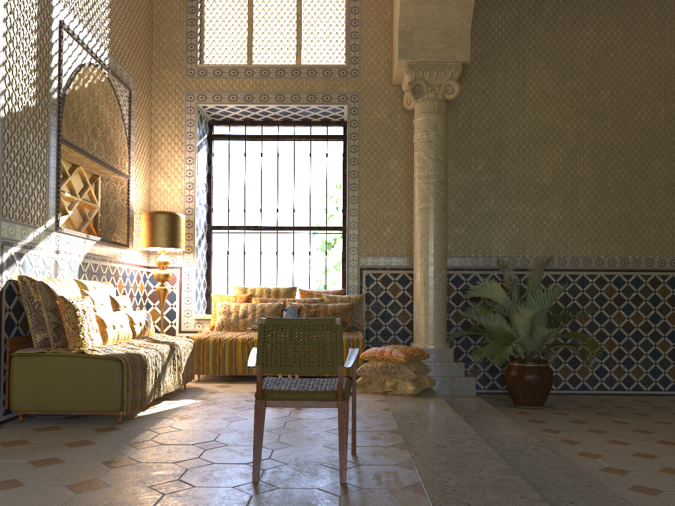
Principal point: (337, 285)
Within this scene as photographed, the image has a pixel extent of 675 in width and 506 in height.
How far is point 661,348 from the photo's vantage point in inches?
421

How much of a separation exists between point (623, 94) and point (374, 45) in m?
4.71

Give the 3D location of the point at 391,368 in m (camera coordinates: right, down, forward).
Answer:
(0.78, 1.19, 8.34)

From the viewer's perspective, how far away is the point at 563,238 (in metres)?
10.8

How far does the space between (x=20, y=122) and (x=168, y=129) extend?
4.55 m

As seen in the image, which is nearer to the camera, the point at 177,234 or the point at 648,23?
the point at 177,234

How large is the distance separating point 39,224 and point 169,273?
3.15 metres

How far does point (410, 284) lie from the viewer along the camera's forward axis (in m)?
10.8

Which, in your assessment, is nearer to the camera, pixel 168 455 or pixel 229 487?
pixel 229 487

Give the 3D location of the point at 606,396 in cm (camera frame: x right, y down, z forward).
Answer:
(488, 201, 1058)

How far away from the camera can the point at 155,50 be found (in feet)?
35.8

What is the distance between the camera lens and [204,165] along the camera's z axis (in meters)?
11.4

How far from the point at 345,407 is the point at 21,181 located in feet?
15.2

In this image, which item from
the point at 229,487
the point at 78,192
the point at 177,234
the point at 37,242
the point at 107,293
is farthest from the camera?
the point at 177,234

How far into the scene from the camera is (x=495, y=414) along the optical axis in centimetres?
784

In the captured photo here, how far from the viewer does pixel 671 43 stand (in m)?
10.8

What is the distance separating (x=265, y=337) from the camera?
434 cm

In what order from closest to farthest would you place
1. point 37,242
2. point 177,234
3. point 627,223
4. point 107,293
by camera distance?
point 37,242
point 107,293
point 177,234
point 627,223

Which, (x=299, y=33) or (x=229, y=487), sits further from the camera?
(x=299, y=33)

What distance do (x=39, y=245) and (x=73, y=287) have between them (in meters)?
0.63

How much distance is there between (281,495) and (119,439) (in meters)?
2.28

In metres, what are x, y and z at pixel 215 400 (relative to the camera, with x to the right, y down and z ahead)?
(-1.62, 1.52, 7.74)

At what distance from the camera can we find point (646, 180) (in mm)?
10776
